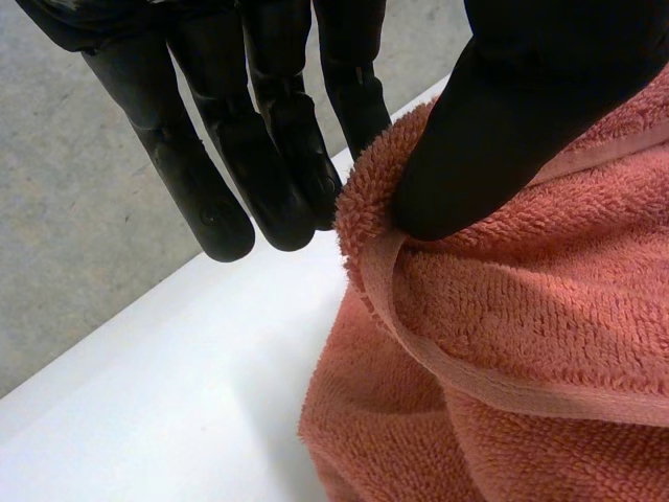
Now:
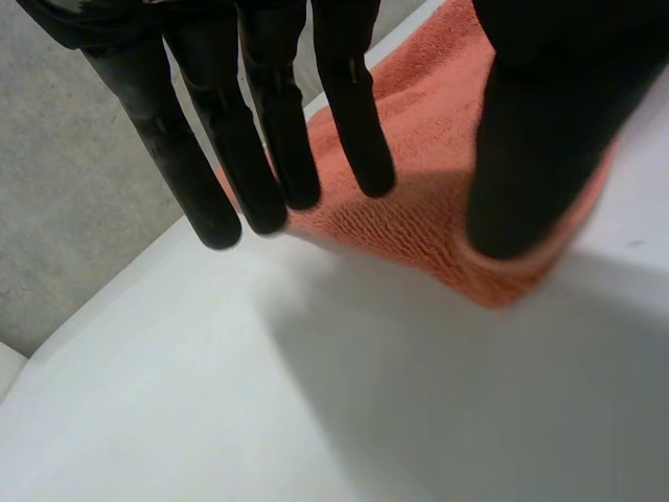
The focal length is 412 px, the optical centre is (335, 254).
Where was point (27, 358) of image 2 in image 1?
out of view
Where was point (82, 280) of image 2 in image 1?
[9, 367]
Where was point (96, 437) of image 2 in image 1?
out of view
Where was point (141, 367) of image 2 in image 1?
out of view
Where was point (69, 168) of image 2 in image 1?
[15, 250]
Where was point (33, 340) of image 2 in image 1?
out of view
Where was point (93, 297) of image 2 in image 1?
[19, 386]
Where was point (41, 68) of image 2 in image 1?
[2, 150]
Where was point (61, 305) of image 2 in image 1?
out of view
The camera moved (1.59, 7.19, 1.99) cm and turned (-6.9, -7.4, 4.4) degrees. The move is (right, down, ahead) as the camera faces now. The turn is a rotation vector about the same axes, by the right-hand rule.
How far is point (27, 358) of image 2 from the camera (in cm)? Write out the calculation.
Match in image 1: out of view, so can't triangulate
Depth by eye ≈ 57.3 cm
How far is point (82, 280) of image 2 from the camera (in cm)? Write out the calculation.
Match in image 1: (9, 367)
Lens distortion: small
Corrected for the turn = (9, 367) rotated by (6.9, 7.4, -4.4) degrees = (101, 328)
Parallax in y = 328 - 280 = 48 px
Pixels from centre = 328 - 254 = 74 px
Depth = (focal length × move down - pixels from centre × move ahead) / parallax = (412 × 7.19 - 74 × 1.99) / 48 = (2962.28 - 147.26) / 48 = 2815.02 / 48 = 58.6 cm
